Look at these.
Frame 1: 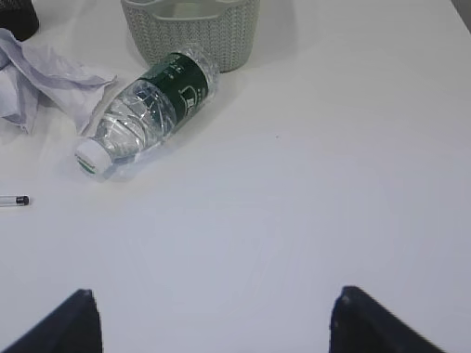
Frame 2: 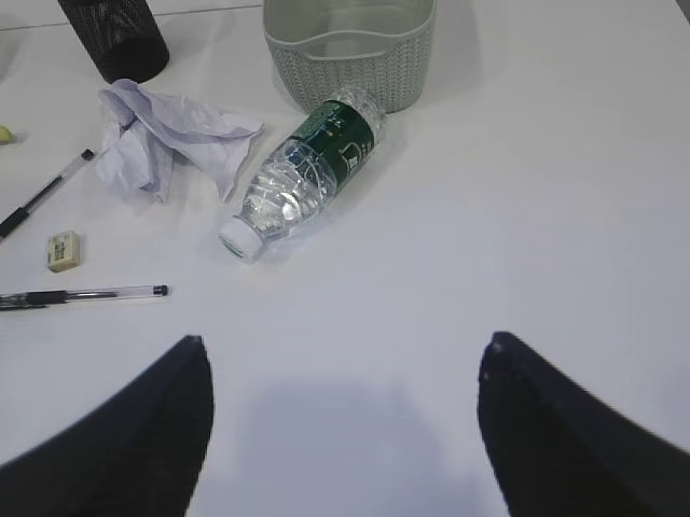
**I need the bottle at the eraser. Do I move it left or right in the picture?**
left

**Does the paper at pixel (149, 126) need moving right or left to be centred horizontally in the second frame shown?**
right

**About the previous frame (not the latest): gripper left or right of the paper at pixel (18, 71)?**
right

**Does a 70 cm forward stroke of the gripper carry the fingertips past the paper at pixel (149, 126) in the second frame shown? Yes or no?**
Yes

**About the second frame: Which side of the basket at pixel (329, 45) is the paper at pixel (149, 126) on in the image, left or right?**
left

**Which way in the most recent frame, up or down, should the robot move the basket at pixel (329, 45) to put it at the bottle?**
down

